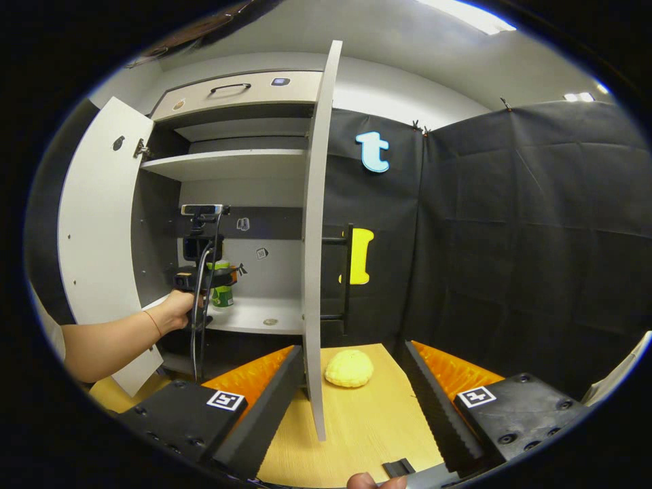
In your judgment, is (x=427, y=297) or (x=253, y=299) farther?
(x=427, y=297)

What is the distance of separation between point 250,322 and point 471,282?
0.870m

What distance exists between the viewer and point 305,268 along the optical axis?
0.200m

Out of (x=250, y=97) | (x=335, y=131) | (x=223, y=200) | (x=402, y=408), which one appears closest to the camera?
(x=250, y=97)

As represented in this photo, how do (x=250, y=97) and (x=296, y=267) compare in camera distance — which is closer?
(x=250, y=97)

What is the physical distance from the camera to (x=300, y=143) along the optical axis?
703mm

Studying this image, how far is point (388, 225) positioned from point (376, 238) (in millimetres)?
100

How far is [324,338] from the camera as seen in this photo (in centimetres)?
109.1

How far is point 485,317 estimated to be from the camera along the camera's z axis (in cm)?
68.0

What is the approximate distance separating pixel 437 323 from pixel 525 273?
561 millimetres

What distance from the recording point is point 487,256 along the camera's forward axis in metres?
0.713

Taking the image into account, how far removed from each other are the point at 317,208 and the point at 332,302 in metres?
0.978

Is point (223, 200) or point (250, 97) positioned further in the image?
point (223, 200)

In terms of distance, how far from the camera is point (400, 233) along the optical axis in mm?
1116

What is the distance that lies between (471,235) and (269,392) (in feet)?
3.228

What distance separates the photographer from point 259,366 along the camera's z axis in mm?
108

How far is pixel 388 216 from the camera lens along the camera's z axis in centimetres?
109.7

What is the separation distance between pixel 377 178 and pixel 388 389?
43.34 inches

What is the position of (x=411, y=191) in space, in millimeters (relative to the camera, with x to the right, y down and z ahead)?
(463, -334, 1104)

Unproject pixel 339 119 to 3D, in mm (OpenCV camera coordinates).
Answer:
(53, -783, 1023)

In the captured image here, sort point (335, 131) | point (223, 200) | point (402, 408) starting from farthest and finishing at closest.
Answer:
point (335, 131) > point (223, 200) > point (402, 408)

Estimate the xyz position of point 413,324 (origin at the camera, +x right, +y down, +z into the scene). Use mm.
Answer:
(493, 522, 1101)

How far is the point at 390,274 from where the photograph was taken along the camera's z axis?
1.133m
